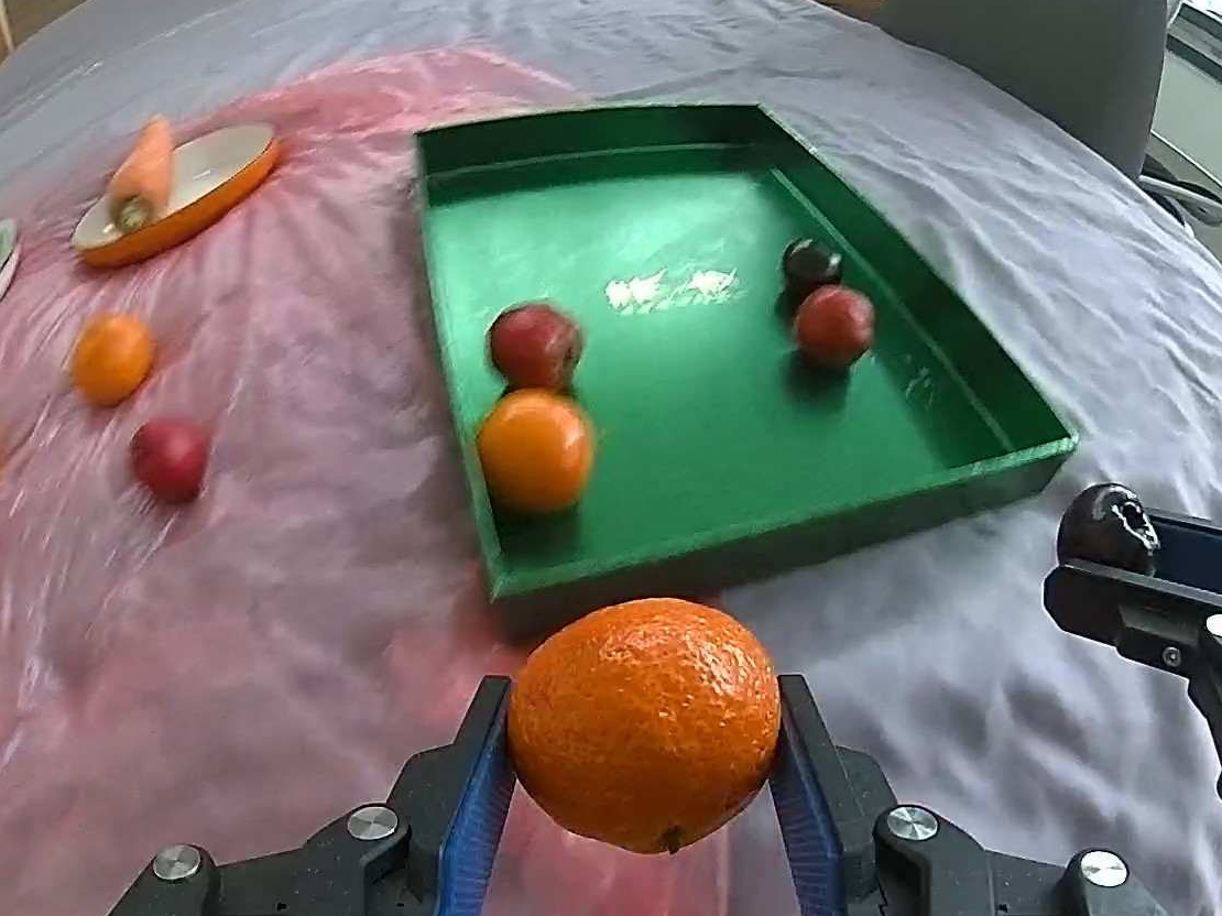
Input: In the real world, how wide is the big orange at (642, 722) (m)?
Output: 0.041 m
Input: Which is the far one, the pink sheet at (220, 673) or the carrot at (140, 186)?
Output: the carrot
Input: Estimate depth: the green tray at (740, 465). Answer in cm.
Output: 23.9 cm
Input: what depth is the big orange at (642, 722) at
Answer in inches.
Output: 3.6 in
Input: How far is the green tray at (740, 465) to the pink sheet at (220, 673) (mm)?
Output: 190 mm
